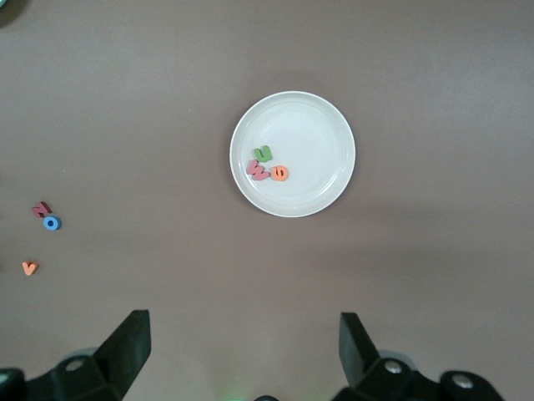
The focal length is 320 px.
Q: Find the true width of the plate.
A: around 19.8 centimeters
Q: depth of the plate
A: around 52.1 centimeters
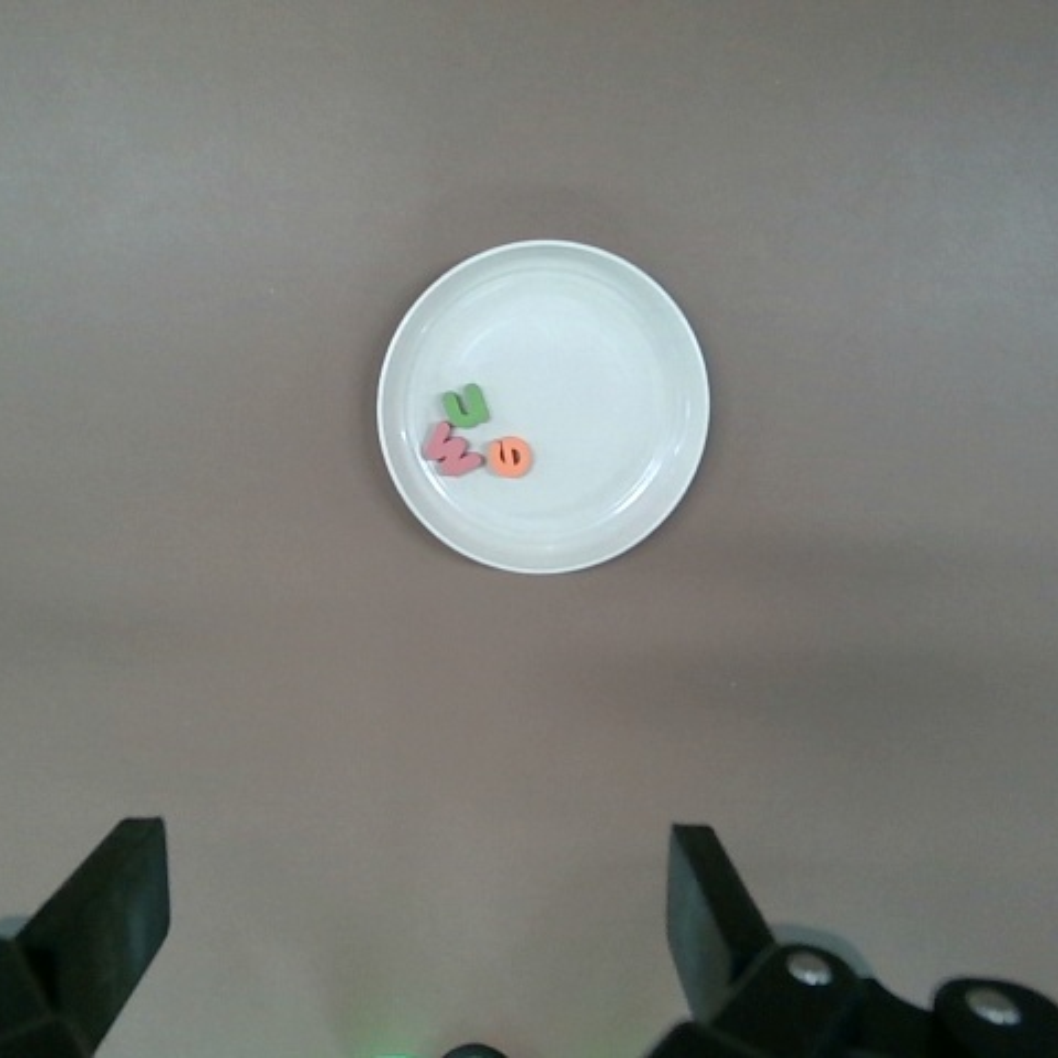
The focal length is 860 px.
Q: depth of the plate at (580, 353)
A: around 52.1 centimeters
